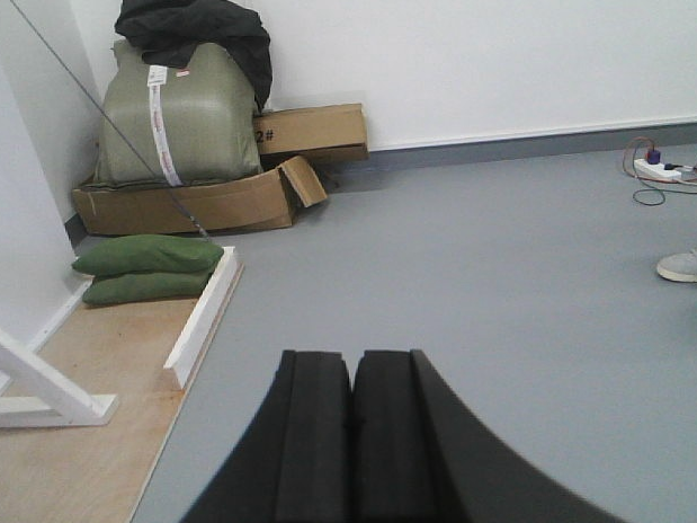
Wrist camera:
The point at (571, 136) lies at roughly 260 cm from the camera.
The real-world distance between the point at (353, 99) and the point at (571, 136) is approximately 103 cm.
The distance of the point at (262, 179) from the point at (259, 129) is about 35 cm.
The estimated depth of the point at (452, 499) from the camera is 9 cm.
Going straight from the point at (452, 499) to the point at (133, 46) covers 252 cm.
